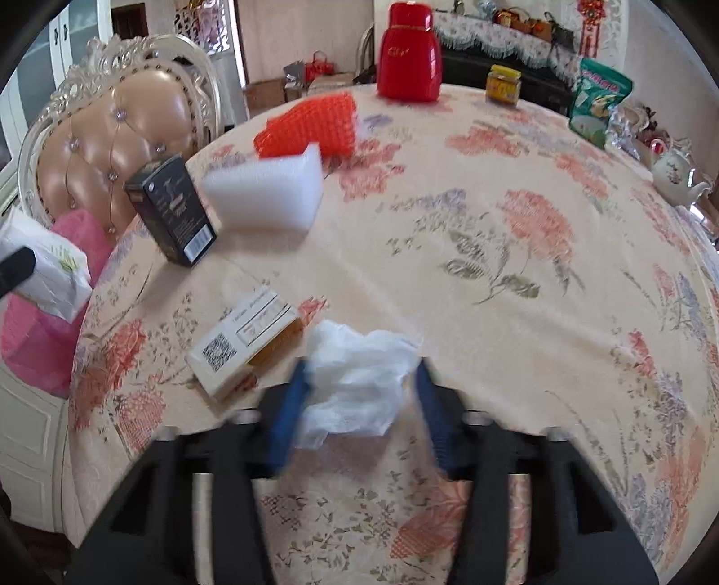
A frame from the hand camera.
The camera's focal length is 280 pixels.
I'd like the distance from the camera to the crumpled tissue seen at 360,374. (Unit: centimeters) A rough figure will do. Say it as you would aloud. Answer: eleven centimetres
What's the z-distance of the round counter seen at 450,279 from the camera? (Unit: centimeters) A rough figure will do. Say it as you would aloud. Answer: eighteen centimetres
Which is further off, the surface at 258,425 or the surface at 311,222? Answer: the surface at 311,222
